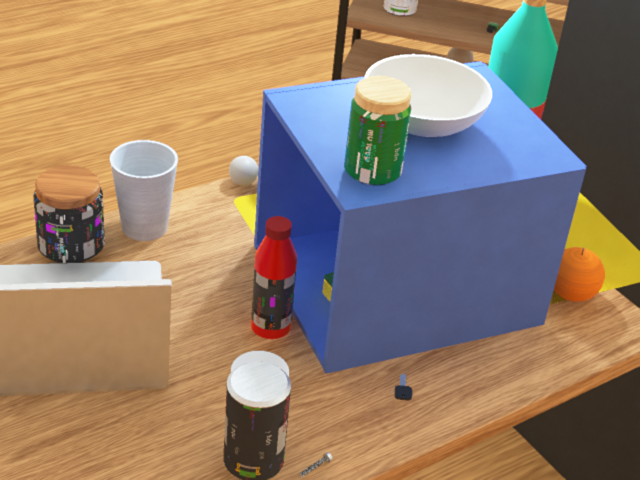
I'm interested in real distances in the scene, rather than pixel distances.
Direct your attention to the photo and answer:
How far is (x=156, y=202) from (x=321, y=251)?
8.98 inches

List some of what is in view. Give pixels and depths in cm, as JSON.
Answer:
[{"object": "cup", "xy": [144, 192], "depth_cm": 149.1}, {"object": "key", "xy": [403, 389], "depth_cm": 136.5}]

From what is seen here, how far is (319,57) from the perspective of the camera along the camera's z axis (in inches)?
140.96

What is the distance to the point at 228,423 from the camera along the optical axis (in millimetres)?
1204

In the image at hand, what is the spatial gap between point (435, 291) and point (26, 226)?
166.1 centimetres

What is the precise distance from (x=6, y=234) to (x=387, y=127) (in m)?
1.75

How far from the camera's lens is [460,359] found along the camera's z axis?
4.656 feet

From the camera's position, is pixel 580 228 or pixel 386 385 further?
pixel 580 228

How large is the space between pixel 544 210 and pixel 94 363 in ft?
1.78

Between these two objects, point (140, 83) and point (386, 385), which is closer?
point (386, 385)

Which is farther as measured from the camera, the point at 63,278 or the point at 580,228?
the point at 580,228

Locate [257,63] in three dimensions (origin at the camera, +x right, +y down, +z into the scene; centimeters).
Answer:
(-19.0, -53.6, 351.8)

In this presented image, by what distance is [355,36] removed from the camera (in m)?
2.75

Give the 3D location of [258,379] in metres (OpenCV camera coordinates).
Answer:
(-0.063, 0.143, 1.190)

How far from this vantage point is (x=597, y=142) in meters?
1.95

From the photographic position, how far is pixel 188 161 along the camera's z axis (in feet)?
10.07

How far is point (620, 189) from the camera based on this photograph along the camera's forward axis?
6.364ft

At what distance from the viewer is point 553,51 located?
157.3 centimetres
